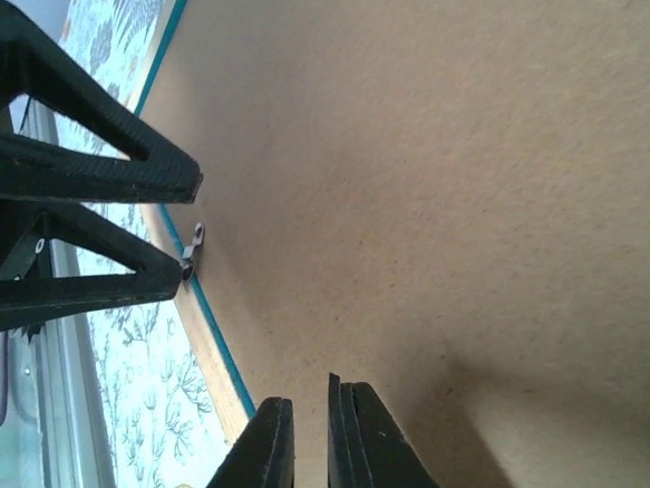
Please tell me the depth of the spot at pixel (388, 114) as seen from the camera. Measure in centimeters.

It's 12.7 centimeters away.

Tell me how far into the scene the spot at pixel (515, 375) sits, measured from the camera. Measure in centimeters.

Roughly 9.2 centimeters from the viewpoint.

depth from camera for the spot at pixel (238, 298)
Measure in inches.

Its depth is about 6.5 inches.

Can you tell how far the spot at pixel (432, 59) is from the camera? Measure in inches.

About 4.7 inches from the camera.

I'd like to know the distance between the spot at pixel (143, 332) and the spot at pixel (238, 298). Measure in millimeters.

It's about 114 millimeters.

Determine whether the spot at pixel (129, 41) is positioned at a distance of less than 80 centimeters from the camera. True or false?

true

